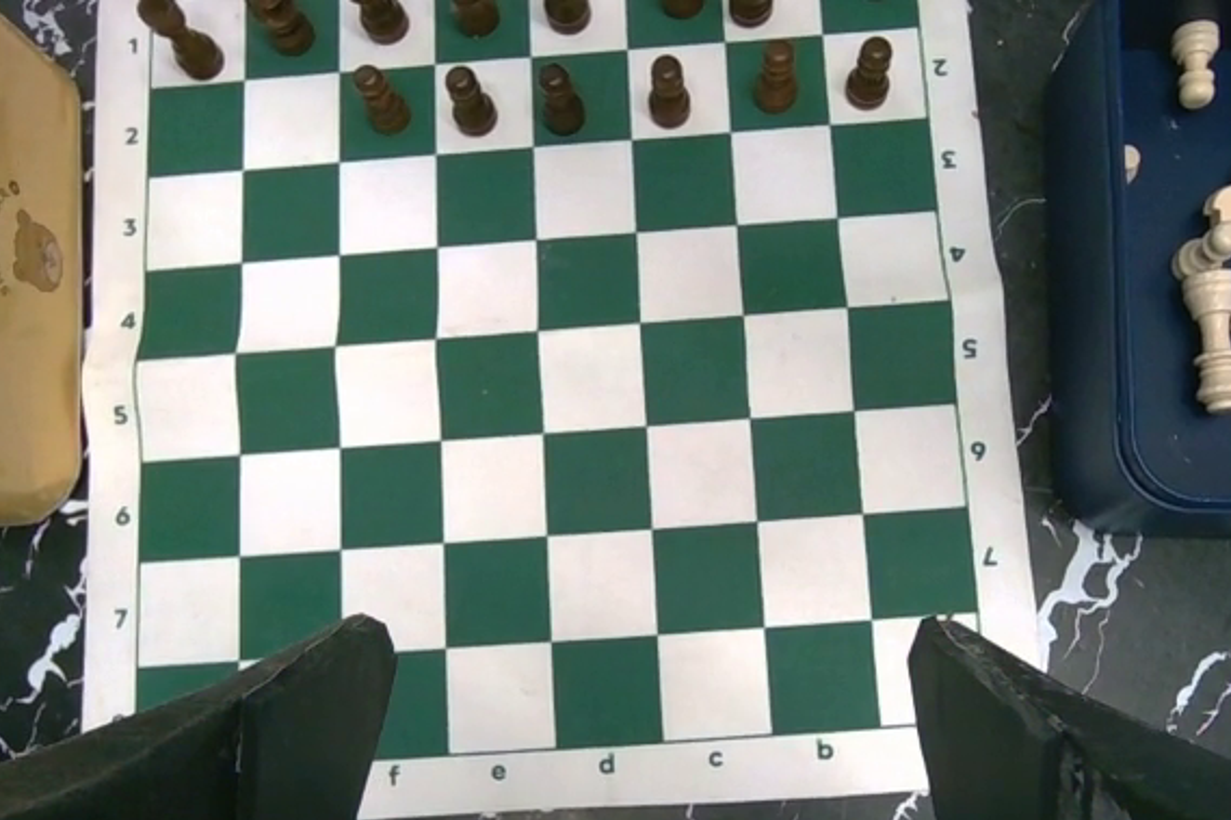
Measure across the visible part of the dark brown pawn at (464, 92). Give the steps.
True size ≈ 2.5 cm
Edges: (452, 68), (484, 132)
Size in pixels = √((484 - 452)² + (132 - 68)²) = 72 px
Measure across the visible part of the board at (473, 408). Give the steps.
True size ≈ 33.4 cm
Edges: (87, 408), (1009, 408)
Size in pixels = 1009 - 87 = 922 px
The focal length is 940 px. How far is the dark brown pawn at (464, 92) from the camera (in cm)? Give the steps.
Depth = focal length × true size / size in pixels = 940 × 2.5 / 72 = 32.6 cm
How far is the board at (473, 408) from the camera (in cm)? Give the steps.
Depth = focal length × true size / size in pixels = 940 × 33.4 / 922 = 34.1 cm
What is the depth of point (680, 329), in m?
0.339
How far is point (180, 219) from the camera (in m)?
0.351
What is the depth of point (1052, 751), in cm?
9.3
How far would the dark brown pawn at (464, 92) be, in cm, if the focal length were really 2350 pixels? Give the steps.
Depth = focal length × true size / size in pixels = 2350 × 2.5 / 72 = 81.6 cm
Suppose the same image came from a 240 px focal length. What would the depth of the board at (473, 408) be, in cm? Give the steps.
Depth = focal length × true size / size in pixels = 240 × 33.4 / 922 = 8.7 cm
